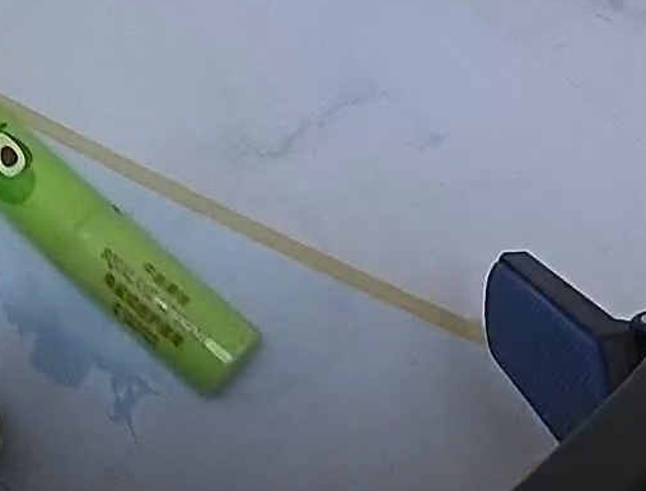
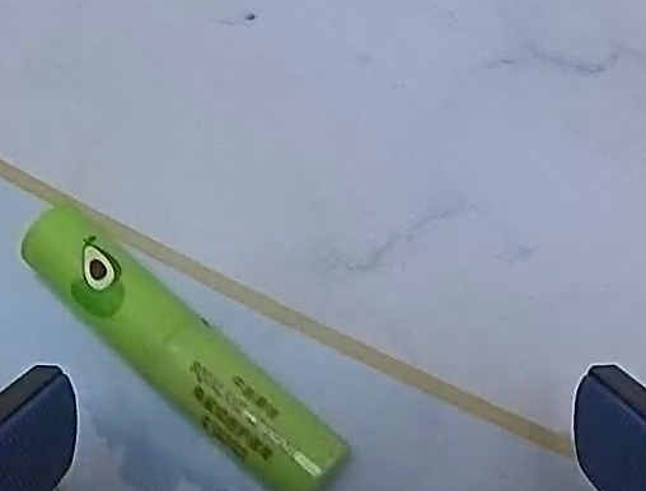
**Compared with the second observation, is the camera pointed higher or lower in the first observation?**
lower

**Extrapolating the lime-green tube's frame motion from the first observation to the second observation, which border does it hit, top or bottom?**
bottom

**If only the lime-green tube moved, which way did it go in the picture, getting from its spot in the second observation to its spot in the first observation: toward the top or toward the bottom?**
toward the top

